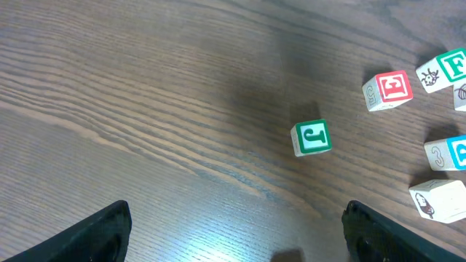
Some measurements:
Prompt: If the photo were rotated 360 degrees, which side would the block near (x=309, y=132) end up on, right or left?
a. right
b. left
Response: a

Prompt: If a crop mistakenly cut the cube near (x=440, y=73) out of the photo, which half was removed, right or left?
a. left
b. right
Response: b

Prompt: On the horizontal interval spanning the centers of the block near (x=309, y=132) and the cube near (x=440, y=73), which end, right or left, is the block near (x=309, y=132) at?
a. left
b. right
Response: a

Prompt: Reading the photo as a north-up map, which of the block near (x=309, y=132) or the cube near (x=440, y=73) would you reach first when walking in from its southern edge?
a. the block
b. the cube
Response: a

